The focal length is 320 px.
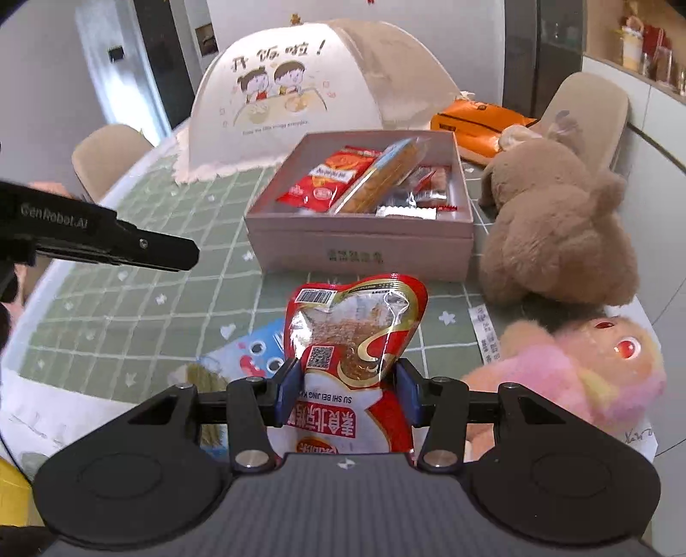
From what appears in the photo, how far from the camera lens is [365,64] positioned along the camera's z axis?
1.464ft

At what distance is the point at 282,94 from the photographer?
0.460 m

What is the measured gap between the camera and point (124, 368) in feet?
0.823

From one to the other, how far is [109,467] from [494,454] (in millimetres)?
77

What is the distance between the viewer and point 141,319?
29.2cm

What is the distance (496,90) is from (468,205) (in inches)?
81.83

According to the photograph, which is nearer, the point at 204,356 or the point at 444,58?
the point at 204,356

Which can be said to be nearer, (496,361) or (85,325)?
(496,361)

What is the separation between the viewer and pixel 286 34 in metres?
0.452

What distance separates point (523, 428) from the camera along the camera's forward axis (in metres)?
0.061

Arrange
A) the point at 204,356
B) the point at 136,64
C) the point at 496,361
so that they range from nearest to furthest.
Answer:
1. the point at 496,361
2. the point at 204,356
3. the point at 136,64

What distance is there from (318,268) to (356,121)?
297 millimetres

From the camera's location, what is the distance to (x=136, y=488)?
0.129 feet

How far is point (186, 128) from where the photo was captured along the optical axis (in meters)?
0.764

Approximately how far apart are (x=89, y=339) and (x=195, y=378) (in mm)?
180

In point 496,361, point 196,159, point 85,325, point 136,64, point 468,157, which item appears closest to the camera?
point 496,361

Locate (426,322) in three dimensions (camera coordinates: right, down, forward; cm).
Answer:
(6.4, 2.8, 25.0)

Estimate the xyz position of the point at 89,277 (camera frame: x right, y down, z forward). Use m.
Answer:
(-0.382, -0.017, 0.361)

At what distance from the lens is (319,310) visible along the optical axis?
5.80 inches

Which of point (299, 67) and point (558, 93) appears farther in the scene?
point (558, 93)

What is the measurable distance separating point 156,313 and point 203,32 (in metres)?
4.504

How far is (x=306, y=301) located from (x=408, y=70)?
62.2cm

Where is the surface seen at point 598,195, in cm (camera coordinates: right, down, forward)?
(15.3, -5.7, 14.4)
